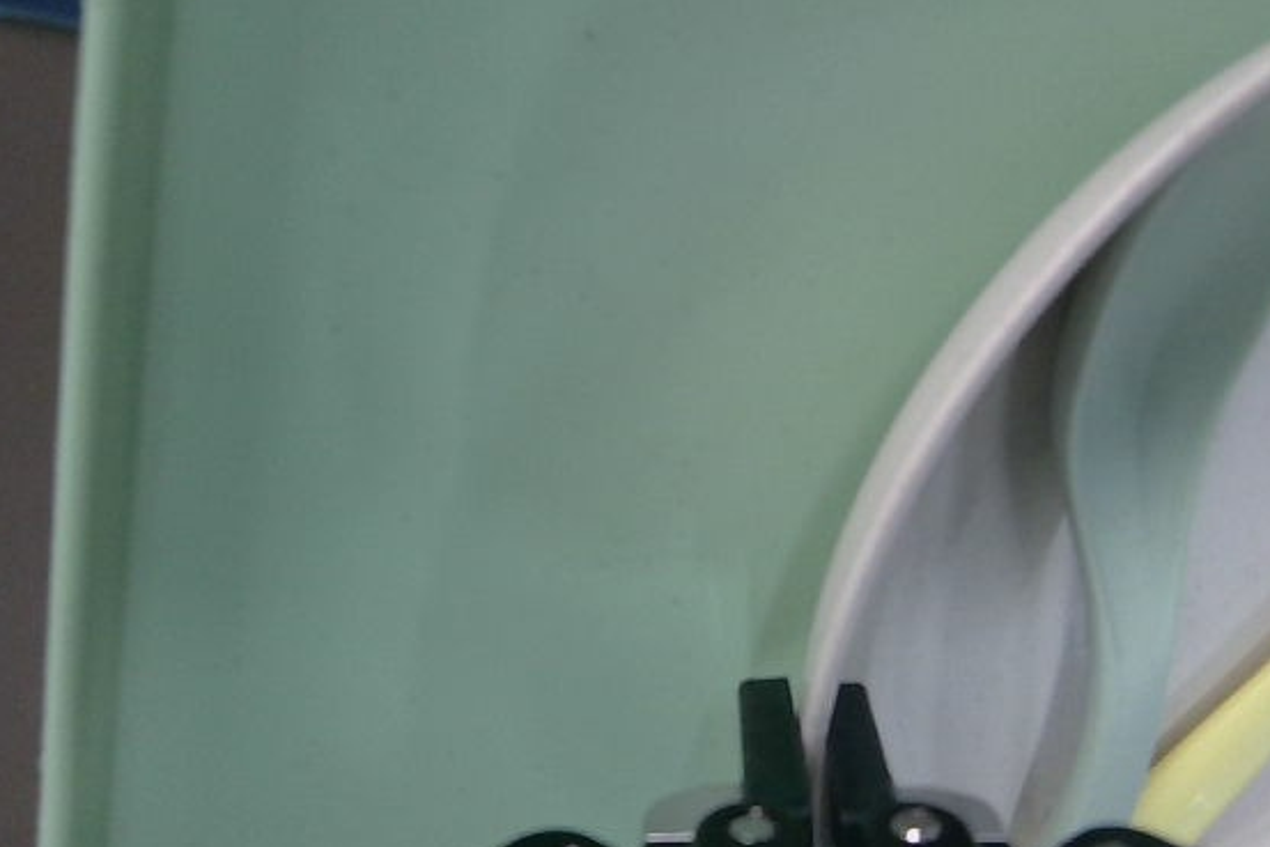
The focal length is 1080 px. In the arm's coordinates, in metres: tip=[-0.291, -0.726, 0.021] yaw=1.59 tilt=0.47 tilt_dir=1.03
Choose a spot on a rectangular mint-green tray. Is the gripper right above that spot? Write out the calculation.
Rectangular mint-green tray: pixel (517, 281)
Going straight down, the gripper lands at: (759, 687)
Offset right in the image: about -0.032 m
Offset up in the image: about 0.070 m
Image right, in the arm's axes = (cos(yaw), sin(yaw)) = (cos(1.59), sin(1.59)) = (-0.019, 1.000)
Image up, in the arm's axes = (-sin(yaw), cos(yaw)) = (-1.000, -0.019)
Move = offset right * image right + offset up * image up = -0.032 * (-0.019, 1.000) + 0.070 * (-1.000, -0.019) = (-0.069, -0.033) m
New position = tip + move = (-0.291, -0.726) + (-0.069, -0.033) = (-0.360, -0.759) m
Length of the move = sqrt((-0.069)^2 + (-0.033)^2) = 0.076 m
Lined up (within 0.02 m)? 0.076 >= 0.02, so no
